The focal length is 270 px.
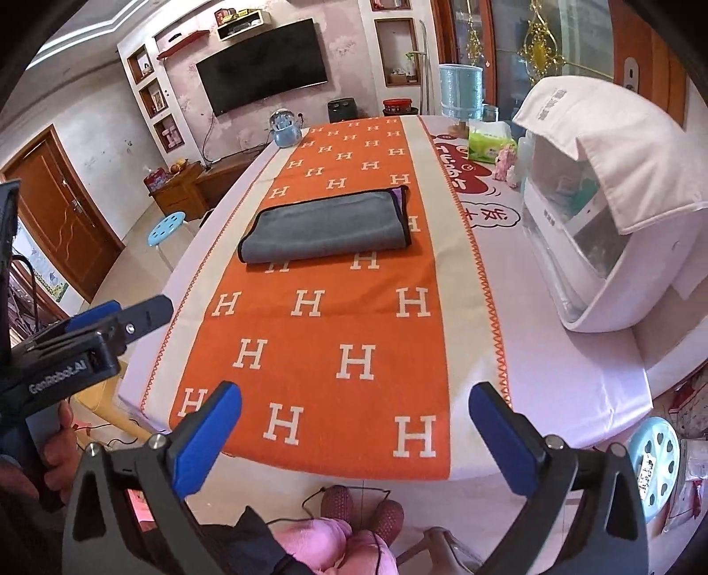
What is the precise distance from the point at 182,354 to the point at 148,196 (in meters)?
3.93

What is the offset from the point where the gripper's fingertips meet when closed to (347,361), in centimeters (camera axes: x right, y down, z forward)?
(-1.0, 3.2, 19.2)

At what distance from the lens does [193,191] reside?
208.5cm

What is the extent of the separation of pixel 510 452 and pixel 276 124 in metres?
1.06

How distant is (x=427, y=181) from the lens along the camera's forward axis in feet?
1.78

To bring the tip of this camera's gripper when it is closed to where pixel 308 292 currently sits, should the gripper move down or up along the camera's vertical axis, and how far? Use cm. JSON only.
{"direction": "up", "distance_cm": 5.4}

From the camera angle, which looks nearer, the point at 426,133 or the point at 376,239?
the point at 376,239

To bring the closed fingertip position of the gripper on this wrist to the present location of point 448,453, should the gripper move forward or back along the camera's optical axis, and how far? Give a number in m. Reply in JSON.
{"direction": "forward", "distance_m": 0.107}

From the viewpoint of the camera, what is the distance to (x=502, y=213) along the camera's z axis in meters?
0.44

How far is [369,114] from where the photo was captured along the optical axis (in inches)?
74.29

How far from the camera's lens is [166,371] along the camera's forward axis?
35.4cm

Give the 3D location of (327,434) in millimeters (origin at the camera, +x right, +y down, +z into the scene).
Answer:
(-30, 143, 271)

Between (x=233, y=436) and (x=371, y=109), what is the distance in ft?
7.90

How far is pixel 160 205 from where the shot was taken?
83.45 inches

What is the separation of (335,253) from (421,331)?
19.2cm

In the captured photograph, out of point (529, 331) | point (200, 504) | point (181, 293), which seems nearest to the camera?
point (529, 331)

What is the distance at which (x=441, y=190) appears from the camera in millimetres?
513

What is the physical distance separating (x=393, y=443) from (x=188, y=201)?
2.74 meters

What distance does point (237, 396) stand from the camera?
11.1 centimetres

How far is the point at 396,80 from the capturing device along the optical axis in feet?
5.20

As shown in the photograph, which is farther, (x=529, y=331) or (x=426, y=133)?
(x=426, y=133)

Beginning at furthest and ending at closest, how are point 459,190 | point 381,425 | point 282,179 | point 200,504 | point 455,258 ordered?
point 200,504, point 282,179, point 459,190, point 455,258, point 381,425

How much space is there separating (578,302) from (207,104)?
9.568ft

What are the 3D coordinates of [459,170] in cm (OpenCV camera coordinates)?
(25.0, -32.1, 56.2)

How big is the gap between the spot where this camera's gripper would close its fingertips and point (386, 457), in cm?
17.2

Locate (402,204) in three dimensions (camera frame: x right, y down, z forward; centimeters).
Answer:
(9.1, -19.2, 48.9)

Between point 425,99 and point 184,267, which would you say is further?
point 425,99
